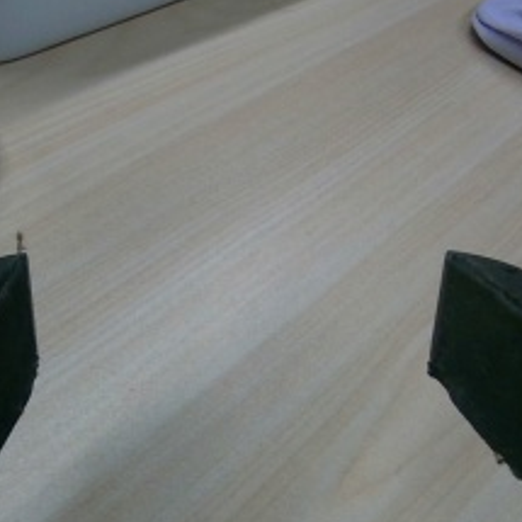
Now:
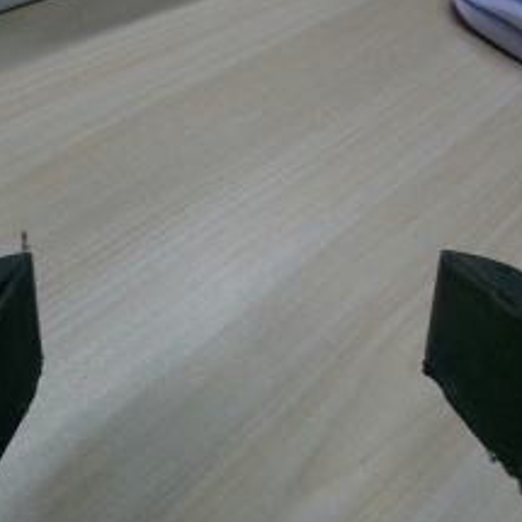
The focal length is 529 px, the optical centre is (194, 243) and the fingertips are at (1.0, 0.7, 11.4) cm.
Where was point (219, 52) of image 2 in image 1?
[248, 81]
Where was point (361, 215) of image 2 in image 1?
[389, 234]
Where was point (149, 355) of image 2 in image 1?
[191, 369]
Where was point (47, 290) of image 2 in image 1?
[93, 309]
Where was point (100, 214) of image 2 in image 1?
[142, 237]
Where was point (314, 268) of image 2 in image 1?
[346, 285]
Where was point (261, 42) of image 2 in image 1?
[287, 70]
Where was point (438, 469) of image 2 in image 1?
[473, 479]
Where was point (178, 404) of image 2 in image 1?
[220, 414]
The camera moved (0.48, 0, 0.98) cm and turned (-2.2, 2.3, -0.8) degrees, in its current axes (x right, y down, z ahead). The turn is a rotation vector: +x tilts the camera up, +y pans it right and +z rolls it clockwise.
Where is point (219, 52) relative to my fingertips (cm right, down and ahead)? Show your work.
Same point in image 1: (248, 81)
Lens distortion: small, but the parallax is too slight for a reliable depth
Estimated depth ≈ 21.8 cm
Right of the camera = (x - centre x) · depth / focal length = (219 - 194) · 21.8 / 529 = 1.0 cm
Down from the camera = (y - centre y) · depth / focal length = (52 - 243) · 21.8 / 529 = -7.9 cm
From the fingertips = (right, down, depth) - fingertips = (1.0, -7.9, 21.8) - (1.0, 0.7, 11.4) = (0.0, -8.6, 10.4) cm
Between the fingers? no
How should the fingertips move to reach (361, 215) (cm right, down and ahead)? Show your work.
Same point in image 1: (389, 234)
Lens distortion: small
With the camera's turn undone = (389, 234) rotated by (2.2, -2.3, 0.8) degrees = (366, 216)
Disparity in x = 366 - 361 = 5 px, too small to triangulate
Estimated depth ≈ 18.0 cm
Right of the camera = (x - centre x) · depth / focal length = (361 - 194) · 18.0 / 529 = 5.7 cm
Down from the camera = (y - centre y) · depth / focal length = (215 - 243) · 18.0 / 529 = -1.0 cm
From the fingertips = (right, down, depth) - fingertips = (5.7, -1.0, 18.0) - (1.0, 0.7, 11.4) = (4.7, -1.7, 6.6) cm
Between the fingers? no
